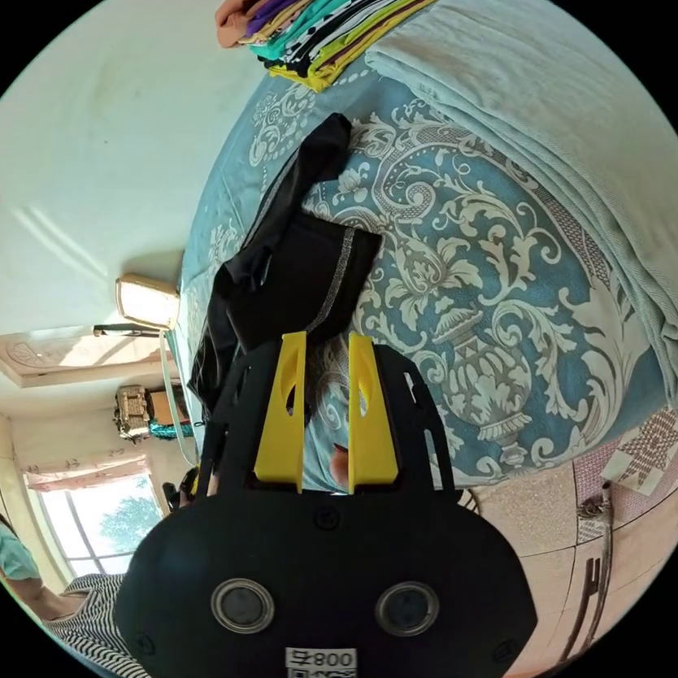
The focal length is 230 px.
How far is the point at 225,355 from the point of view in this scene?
50.8 centimetres

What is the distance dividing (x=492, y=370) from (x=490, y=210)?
0.131 meters

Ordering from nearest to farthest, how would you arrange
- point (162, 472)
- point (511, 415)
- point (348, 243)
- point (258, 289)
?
point (511, 415) → point (348, 243) → point (258, 289) → point (162, 472)

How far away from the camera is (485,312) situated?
0.533ft

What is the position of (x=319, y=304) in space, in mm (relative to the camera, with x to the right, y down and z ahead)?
(-25, -46, 297)

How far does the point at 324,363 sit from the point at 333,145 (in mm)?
285

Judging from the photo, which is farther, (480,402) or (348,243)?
(348,243)

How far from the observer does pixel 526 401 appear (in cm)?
13.8

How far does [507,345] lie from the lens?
0.493 feet

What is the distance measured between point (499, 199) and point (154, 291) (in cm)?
138.7

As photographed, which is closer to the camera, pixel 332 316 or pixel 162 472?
pixel 332 316

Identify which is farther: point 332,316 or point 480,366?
point 332,316

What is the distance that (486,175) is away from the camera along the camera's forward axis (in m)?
0.142

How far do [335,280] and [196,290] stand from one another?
767 mm

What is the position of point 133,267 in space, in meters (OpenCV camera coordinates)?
(-1.052, -0.383, 0.850)

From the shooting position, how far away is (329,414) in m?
0.290

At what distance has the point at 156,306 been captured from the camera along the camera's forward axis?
1.068 m

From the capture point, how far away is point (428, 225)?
19.1 cm

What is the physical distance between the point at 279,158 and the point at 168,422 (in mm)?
2989

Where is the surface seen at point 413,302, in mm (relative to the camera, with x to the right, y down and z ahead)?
(70, -34, 208)

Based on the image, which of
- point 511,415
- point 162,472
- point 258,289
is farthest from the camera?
point 162,472

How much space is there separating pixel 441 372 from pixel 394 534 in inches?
6.67

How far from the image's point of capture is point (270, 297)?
381mm
